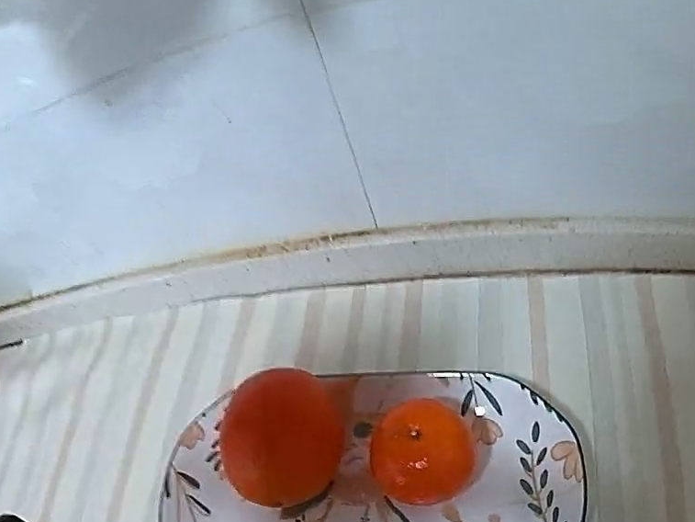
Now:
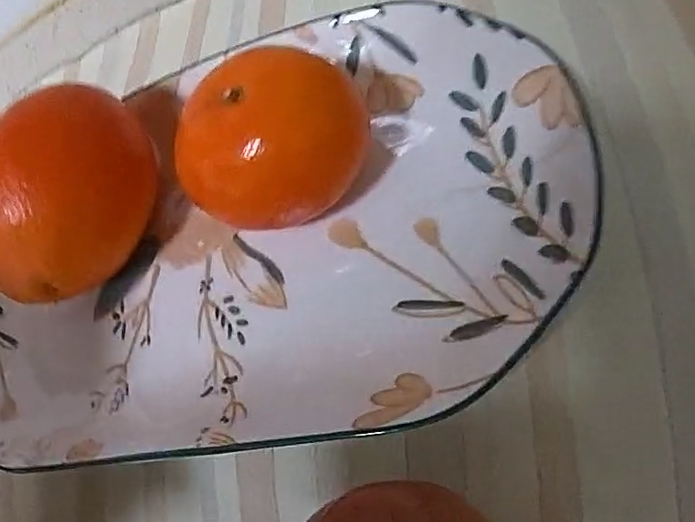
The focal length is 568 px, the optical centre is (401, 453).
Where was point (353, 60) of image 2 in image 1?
[466, 404]
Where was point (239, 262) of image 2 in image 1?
[387, 513]
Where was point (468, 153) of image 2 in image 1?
[521, 480]
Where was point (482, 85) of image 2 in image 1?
[535, 440]
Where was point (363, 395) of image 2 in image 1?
out of view
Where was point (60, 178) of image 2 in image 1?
[306, 446]
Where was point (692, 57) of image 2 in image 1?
[655, 422]
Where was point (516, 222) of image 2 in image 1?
out of view
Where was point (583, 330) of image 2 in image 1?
out of view
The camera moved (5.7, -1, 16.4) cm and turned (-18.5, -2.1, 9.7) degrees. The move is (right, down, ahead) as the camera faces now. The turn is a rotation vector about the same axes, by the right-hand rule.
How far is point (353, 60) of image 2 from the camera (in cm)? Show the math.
Match in image 1: (466, 404)
Lens distortion: too large to triangulate
Estimated depth ≈ 17.1 cm
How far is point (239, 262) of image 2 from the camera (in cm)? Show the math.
Match in image 1: (387, 513)
Lens distortion: too large to triangulate
Estimated depth ≈ 18.5 cm
